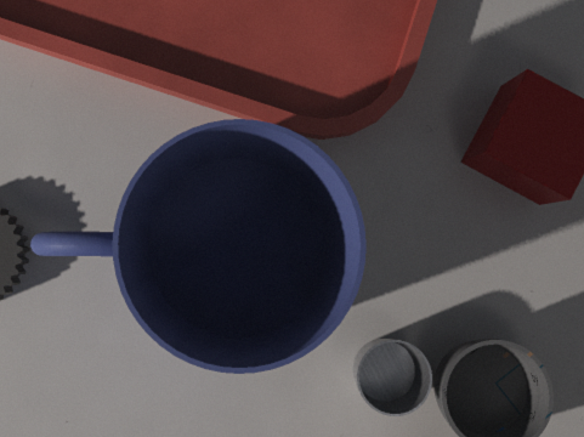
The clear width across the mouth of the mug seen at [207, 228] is 9.2 cm.
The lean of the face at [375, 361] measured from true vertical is 90°.
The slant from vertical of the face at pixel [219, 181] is 90°.
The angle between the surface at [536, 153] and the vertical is 90°.
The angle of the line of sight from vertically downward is 4°.
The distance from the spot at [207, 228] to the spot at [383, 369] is 10.8 cm.
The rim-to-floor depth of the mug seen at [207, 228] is 9.9 cm.
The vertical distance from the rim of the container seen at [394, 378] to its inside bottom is 2.6 cm.
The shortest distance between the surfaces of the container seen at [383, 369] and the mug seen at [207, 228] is 2.8 cm.
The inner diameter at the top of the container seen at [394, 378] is 3.2 cm.
